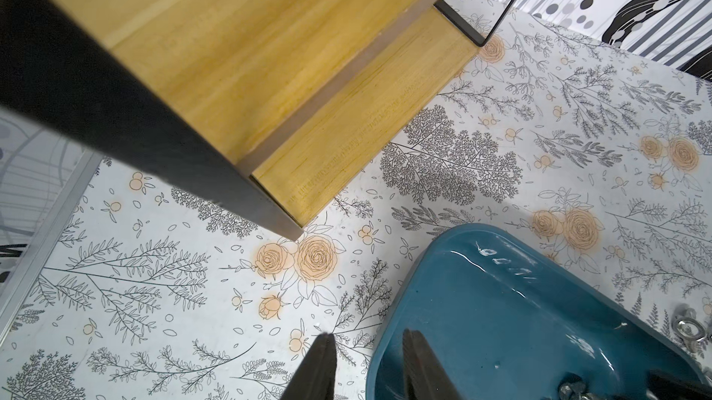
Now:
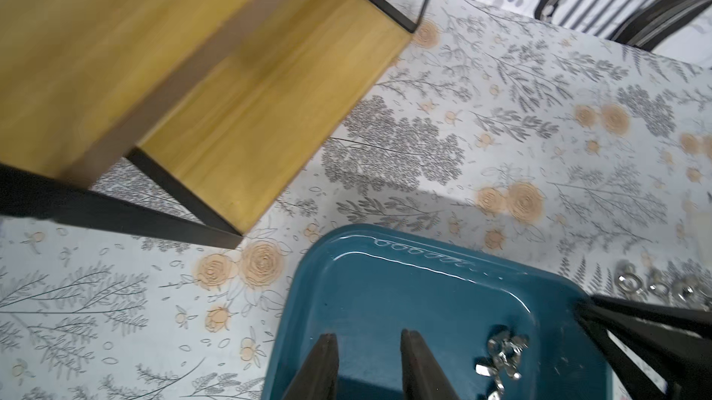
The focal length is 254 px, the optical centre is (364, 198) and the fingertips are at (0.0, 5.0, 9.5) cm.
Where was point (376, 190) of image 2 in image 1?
[431, 199]
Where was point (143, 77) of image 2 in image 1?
[312, 77]
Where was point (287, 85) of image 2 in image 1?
[354, 87]
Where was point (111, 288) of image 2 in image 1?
[176, 263]
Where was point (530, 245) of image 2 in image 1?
[583, 275]
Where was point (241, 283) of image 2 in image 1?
[295, 275]
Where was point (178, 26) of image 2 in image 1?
[343, 31]
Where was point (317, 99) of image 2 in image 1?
[382, 103]
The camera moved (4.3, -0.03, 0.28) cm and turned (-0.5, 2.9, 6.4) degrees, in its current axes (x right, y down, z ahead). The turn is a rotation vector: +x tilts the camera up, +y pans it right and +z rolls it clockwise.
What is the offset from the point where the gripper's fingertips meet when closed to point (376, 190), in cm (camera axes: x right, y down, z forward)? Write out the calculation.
In image 1: (431, 199)
Lens distortion: small
With the camera's turn undone = (431, 199) rotated by (0.5, -2.9, -6.4) degrees = (417, 190)
Disparity in x = 417 - 376 = 41 px
Pixels from centre = 417 - 364 = 53 px
Depth = (focal length * move right - pixels from centre * move ahead) / disparity = (254 * 4.3 - 53 * 0.28) / 41 = (1092.2 - 14.84) / 41 = 1077.36 / 41 = 26.3 cm
Right of the camera = (x - centre x) * depth / focal length = (376 - 364) * 26.3 / 254 = 1.2 cm
Down from the camera = (y - centre y) * depth / focal length = (190 - 198) * 26.3 / 254 = -0.8 cm
From the fingertips = (right, down, depth) - fingertips = (1.2, -0.8, 26.3) - (0.0, 5.0, 9.5) = (1.2, -5.8, 16.8) cm
Would closing now pinch that exact spot? no
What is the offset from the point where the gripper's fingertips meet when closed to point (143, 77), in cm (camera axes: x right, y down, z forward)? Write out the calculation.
In image 1: (312, 77)
Lens distortion: small
With the camera's turn undone = (312, 77) rotated by (0.5, -2.9, -6.4) degrees = (285, 80)
Disparity in x = 285 - 143 = 142 px
Pixels from centre = 285 - 364 = -79 px
Depth = (focal length * move right - pixels from centre * move ahead) / disparity = (254 * 4.3 - (-79) * 0.28) / 142 = (1092.2 - (-22.12)) / 142 = 1114.32 / 142 = 7.8 cm
Right of the camera ~ -6.8 cm
Down from the camera ~ -3.5 cm
From the fingertips = (right, down, depth) - fingertips = (-6.8, -3.5, 7.8) - (0.0, 5.0, 9.5) = (-6.8, -8.5, -1.7) cm
Would closing now pinch that exact spot? no
